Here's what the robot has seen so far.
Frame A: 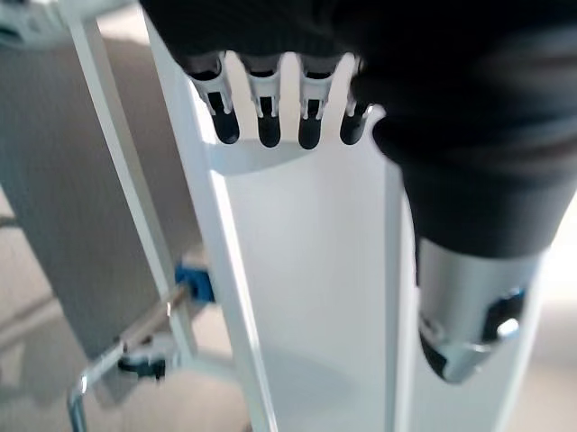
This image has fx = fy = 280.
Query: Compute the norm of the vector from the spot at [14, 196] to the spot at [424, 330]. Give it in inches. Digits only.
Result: 23.3
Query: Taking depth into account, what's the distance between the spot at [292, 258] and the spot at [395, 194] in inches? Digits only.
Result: 3.2
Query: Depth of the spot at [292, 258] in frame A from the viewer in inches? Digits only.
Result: 7.8
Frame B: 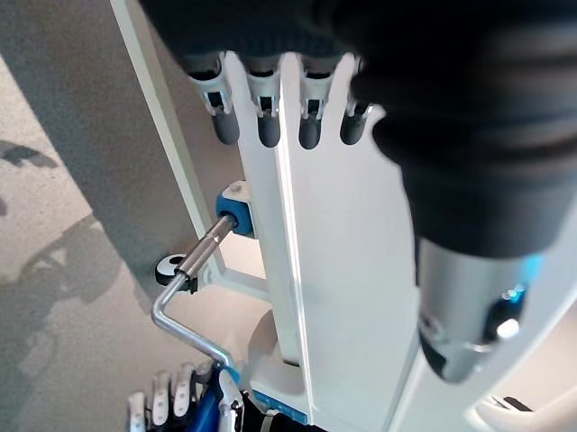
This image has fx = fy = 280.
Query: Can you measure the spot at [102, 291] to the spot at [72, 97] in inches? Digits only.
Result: 13.8
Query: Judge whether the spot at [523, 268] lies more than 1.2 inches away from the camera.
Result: yes
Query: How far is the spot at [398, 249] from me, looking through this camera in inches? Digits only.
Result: 7.8
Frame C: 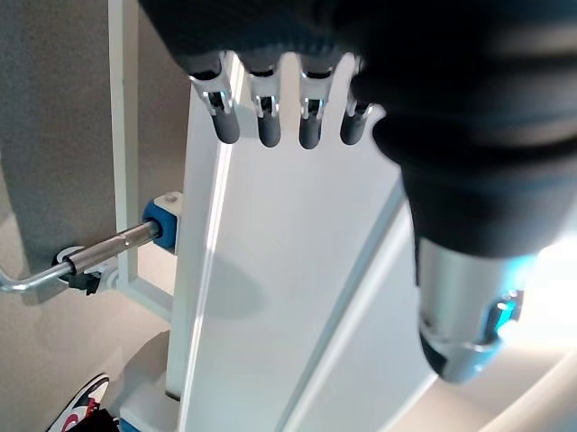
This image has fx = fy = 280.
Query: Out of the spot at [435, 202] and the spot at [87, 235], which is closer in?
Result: spot at [435, 202]
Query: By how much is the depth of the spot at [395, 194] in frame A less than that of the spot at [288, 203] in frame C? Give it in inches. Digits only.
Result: 1.2
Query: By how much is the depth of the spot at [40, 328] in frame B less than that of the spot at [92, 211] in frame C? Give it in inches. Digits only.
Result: 4.1
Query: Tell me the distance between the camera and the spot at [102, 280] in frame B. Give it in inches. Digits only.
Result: 21.8
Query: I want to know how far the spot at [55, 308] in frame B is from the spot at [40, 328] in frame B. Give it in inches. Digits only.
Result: 1.6
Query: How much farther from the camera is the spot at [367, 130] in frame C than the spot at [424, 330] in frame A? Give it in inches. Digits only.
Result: 3.0
